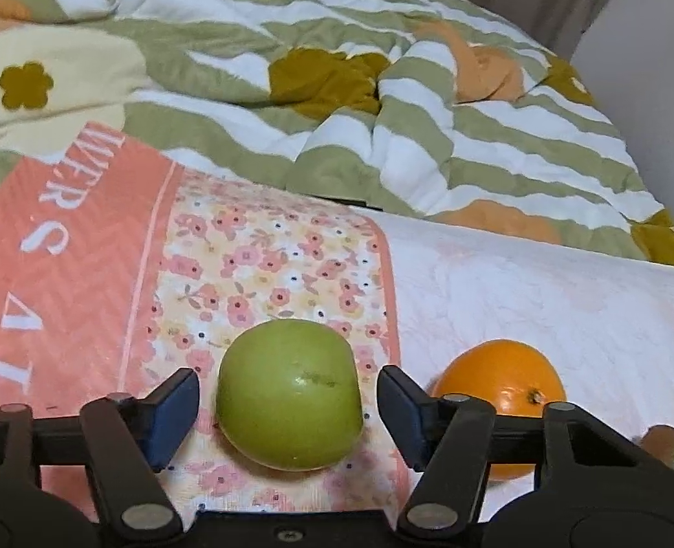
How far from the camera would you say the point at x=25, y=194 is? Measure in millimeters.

187mm.

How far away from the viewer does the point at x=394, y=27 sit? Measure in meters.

0.785m.

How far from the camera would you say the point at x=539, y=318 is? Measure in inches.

10.2in.

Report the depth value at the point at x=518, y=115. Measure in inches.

31.3in.

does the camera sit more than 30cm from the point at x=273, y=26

Yes.

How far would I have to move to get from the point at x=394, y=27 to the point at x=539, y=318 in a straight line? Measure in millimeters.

702mm.

